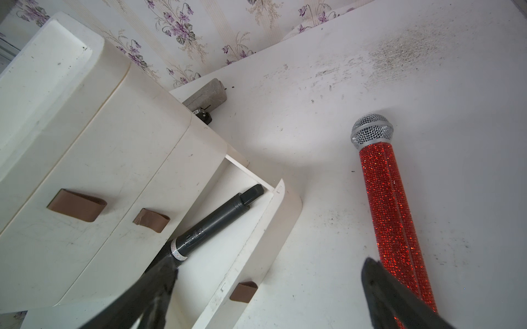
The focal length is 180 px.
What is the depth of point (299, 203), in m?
0.276
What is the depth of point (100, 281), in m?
0.245
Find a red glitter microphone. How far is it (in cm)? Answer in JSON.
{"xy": [399, 250], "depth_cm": 18.7}
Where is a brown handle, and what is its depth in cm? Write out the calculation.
Position in the image: (83, 207)
Edge pixels: (73, 217), (80, 193)
Span in the image = sqrt((80 - 73)**2 + (217 - 193)**2) = 25 px
Real span ~ 2.4 cm
Distance = focal length * real span / span in the image = 180 * 2.4 / 25 = 17.3 cm
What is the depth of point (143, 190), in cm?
22.5
